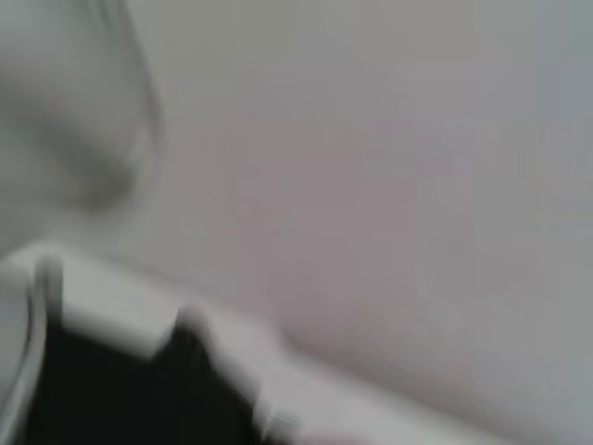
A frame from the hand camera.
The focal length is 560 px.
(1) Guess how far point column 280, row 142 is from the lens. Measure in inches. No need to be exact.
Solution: approximately 18 inches
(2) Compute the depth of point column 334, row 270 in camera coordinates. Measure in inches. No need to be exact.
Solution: approximately 19 inches
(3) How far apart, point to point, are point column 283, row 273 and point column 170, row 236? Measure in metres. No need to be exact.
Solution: approximately 0.14 metres
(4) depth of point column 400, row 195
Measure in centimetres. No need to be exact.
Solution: approximately 42 centimetres
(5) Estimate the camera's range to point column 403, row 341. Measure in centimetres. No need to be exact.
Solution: approximately 49 centimetres
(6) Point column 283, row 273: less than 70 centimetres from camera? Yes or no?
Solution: yes
